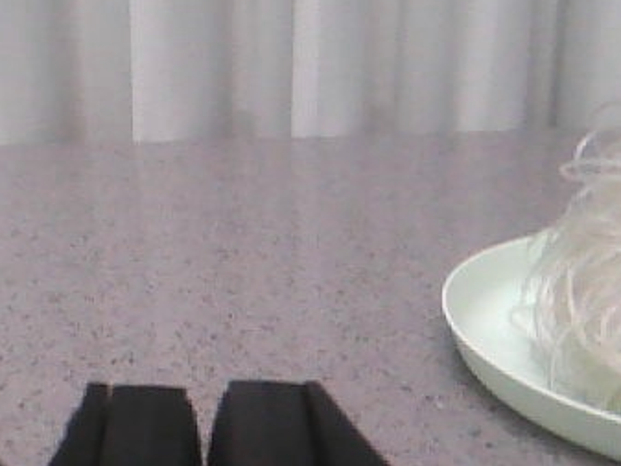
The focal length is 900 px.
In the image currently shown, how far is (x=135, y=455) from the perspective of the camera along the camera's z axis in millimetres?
97

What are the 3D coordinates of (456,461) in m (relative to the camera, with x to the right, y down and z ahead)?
(0.046, 0.072, 0.294)

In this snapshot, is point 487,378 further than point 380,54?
No

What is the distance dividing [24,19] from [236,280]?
1.164ft

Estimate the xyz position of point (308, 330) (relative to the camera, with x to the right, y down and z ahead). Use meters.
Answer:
(-0.001, 0.041, 0.382)

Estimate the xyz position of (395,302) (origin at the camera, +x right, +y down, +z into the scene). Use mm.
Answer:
(37, 31, 409)

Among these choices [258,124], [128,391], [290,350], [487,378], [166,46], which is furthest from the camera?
[258,124]

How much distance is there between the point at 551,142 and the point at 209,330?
394 mm

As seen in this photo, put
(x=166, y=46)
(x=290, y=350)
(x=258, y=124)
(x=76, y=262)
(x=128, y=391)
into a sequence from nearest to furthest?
(x=128, y=391) < (x=290, y=350) < (x=76, y=262) < (x=166, y=46) < (x=258, y=124)

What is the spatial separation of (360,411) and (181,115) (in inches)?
17.01

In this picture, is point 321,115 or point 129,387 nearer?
point 129,387

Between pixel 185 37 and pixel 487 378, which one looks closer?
pixel 487 378

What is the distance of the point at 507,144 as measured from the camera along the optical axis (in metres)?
0.685

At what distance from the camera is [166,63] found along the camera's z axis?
0.687 metres

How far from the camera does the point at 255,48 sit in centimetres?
71.5

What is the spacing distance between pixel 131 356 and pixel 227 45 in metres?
0.405

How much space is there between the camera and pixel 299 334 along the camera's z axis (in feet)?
1.240

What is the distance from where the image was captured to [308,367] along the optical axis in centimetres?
35.0

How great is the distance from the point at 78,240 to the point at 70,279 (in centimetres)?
5.5

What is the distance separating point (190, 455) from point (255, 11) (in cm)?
63.2

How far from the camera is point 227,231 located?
1.636 ft

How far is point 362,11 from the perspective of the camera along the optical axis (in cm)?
69.5

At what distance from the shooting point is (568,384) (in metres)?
0.298
